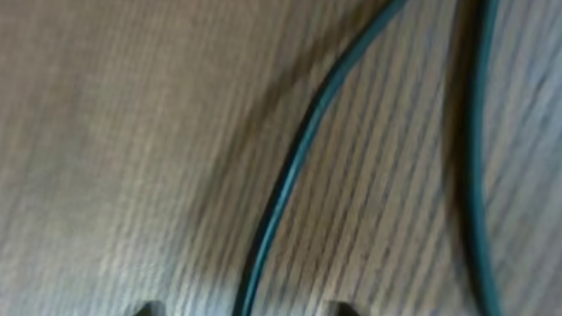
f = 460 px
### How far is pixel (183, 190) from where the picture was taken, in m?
Depth: 0.11m.

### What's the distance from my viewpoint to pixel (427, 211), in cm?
That's 11cm.

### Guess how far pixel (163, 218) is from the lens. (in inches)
Around 4in.

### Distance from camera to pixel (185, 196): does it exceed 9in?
No

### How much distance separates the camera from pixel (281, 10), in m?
Somewhere near 0.11m.

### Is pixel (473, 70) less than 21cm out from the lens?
Yes

